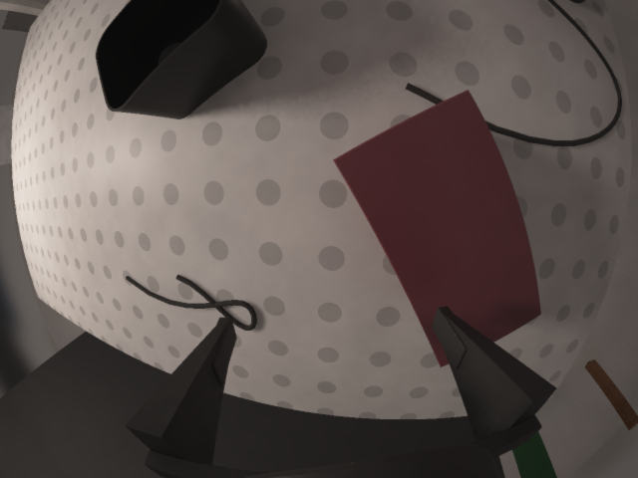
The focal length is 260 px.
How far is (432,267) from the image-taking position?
0.393ft

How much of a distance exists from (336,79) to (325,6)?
81 millimetres

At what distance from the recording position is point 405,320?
0.240m

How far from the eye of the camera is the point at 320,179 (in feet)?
0.707

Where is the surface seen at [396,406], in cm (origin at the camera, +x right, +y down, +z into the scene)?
(10.3, 22.3, 27.9)

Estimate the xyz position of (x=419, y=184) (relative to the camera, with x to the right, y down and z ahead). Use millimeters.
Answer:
(46, -25, 110)

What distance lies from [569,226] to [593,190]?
0.057 m

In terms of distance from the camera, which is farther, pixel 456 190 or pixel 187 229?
pixel 187 229

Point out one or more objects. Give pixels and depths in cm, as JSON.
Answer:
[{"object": "bin", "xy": [186, 65], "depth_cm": 14.2}, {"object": "box", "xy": [448, 218], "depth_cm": 11.2}]

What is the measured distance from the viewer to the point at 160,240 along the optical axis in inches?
10.47

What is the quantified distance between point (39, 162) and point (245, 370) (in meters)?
0.606

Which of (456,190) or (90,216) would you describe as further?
(90,216)

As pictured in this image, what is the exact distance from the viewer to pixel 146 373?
1.837 feet

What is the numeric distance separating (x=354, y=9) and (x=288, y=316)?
0.311 metres

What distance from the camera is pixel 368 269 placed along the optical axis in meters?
0.231

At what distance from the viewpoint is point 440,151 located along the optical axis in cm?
10.4

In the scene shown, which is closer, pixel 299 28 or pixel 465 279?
pixel 465 279

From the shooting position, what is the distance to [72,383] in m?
0.420
